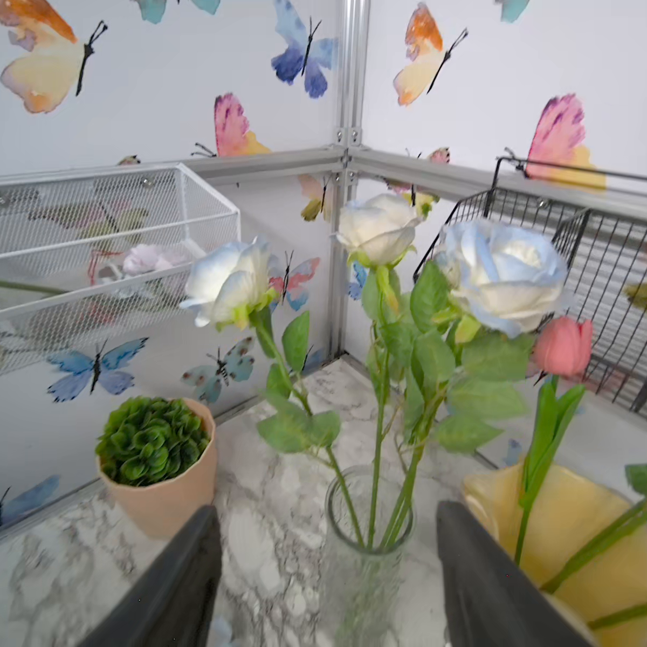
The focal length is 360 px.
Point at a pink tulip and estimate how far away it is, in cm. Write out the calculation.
Pixel: (564, 342)
Edges: (556, 374), (570, 318)
Span in the image = sqrt((570 - 556)**2 + (374 - 318)**2) = 58 px
Actual span ~ 4.3 cm
Distance = focal length * actual span / span in the image = 360 * 4.3 / 58 = 26.7 cm
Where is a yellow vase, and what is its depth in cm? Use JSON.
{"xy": [628, 576], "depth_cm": 26.6}
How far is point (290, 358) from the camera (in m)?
0.295
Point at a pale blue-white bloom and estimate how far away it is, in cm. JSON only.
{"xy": [503, 266], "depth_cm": 21.9}
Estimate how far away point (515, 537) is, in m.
0.308
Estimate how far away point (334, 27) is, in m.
0.558
